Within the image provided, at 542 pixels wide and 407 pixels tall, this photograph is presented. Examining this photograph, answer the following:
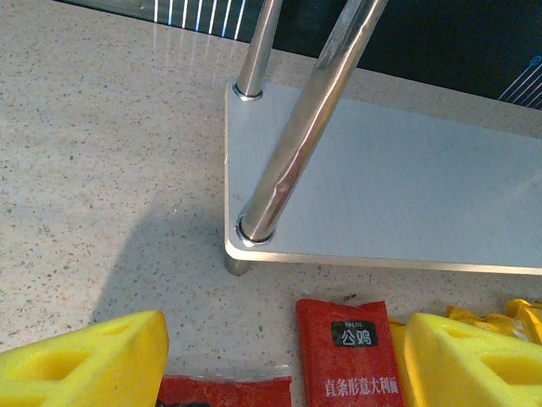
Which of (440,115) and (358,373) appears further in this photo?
(440,115)

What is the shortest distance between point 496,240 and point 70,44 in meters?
0.513

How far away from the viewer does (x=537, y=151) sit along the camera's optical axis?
0.471 m

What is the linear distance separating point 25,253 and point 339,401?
0.263 metres

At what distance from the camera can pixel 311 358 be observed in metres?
0.280

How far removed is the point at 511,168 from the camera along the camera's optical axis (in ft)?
1.409

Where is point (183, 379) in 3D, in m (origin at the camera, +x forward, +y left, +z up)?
(0.248, 0.059, -0.120)

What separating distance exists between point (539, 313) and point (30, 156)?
20.46 inches

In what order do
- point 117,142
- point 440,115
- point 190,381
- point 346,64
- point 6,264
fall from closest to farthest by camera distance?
point 346,64
point 190,381
point 6,264
point 117,142
point 440,115

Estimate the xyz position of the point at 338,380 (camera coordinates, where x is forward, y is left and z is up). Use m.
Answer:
(0.270, -0.051, -0.132)

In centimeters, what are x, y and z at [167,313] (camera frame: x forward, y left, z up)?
(28.9, 8.2, -8.7)

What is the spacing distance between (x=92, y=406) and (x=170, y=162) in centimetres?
32.5

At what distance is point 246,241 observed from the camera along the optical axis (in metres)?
0.270

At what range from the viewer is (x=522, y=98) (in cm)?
66.5

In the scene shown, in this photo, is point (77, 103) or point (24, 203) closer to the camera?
point (24, 203)

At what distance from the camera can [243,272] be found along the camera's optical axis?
32.2 centimetres

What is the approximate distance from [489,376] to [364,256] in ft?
0.785

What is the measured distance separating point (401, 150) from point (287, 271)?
179 mm

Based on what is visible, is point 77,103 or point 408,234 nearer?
point 408,234

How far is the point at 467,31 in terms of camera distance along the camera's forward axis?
545 mm

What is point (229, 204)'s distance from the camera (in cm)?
28.5

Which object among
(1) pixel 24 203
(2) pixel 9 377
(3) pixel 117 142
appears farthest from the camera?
(3) pixel 117 142

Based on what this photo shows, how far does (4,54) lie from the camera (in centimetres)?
38.3
